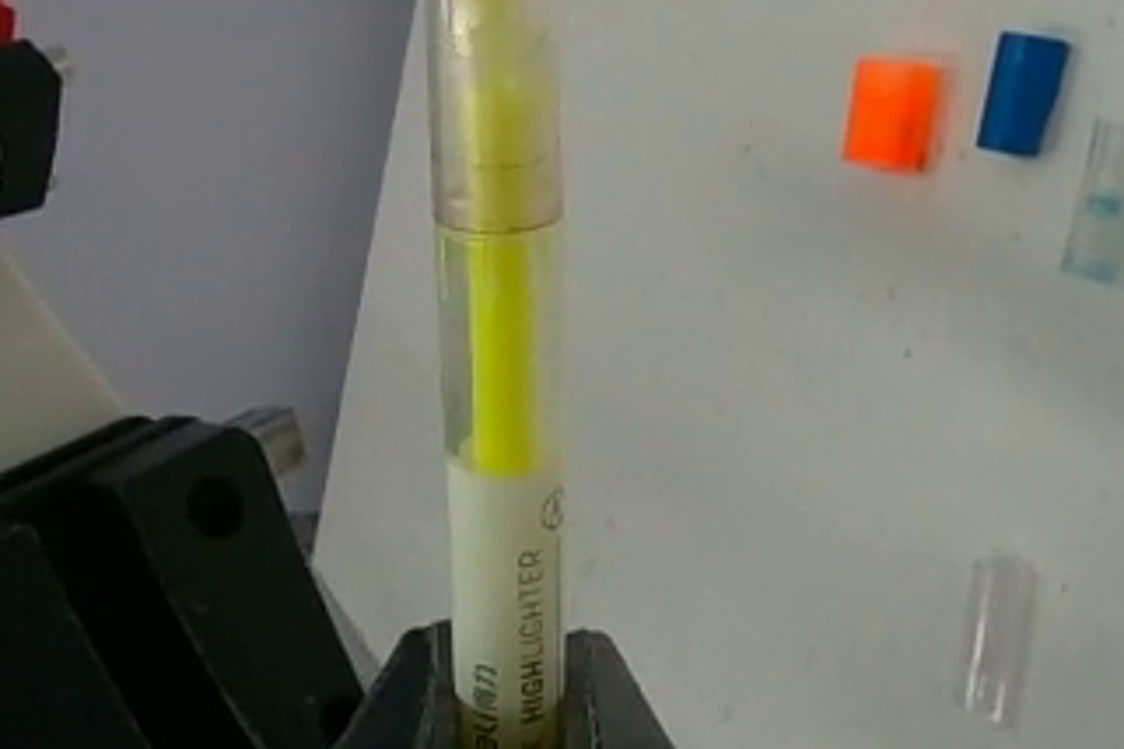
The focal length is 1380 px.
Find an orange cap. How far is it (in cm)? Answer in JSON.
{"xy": [894, 89], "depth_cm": 39.5}
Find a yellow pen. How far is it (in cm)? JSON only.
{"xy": [505, 586], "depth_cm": 13.9}
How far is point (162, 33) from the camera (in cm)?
68.2
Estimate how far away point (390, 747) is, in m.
0.100
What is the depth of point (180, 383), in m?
0.763
